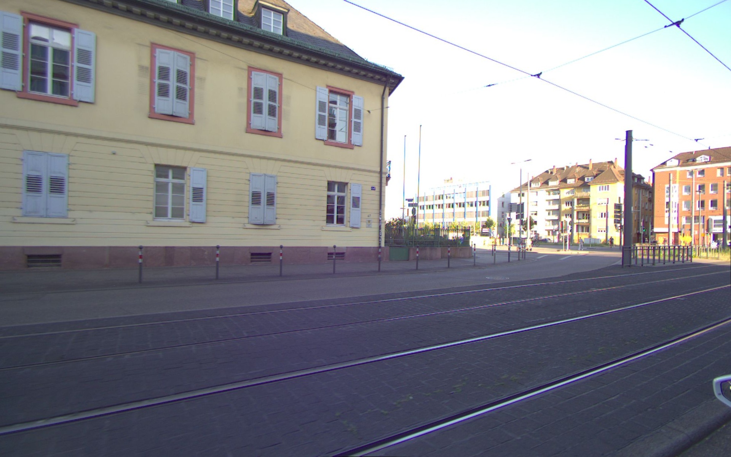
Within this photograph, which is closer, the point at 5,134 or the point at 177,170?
the point at 5,134

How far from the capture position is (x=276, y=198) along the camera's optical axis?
16097 mm

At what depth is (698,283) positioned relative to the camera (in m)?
11.2

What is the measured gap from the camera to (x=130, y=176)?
13337 millimetres

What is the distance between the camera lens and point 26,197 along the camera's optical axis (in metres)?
11.9

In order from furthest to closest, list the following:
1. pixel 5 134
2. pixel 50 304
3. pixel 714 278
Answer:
pixel 714 278, pixel 5 134, pixel 50 304

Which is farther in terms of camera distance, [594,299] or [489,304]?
[594,299]

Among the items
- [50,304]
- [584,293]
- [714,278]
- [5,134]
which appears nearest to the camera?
[50,304]

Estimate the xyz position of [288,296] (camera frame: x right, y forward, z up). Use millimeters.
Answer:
(-1836, 8565, -1435)

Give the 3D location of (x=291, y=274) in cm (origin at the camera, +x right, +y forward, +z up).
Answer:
(-255, 1235, -138)

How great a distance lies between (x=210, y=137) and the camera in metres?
14.7

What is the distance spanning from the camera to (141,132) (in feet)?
44.1

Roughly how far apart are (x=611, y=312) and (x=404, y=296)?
394cm

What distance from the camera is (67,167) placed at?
12.4 metres

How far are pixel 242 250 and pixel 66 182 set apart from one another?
6.12 m

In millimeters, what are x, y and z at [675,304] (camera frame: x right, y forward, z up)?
(6387, 7778, -1469)

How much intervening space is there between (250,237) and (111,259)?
480cm

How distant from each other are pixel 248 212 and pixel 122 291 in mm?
6998

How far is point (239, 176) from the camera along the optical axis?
1527 cm

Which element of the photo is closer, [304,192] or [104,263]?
[104,263]

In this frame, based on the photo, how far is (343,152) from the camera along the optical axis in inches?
697

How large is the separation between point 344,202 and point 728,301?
44.4ft

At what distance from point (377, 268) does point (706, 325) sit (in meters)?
9.98
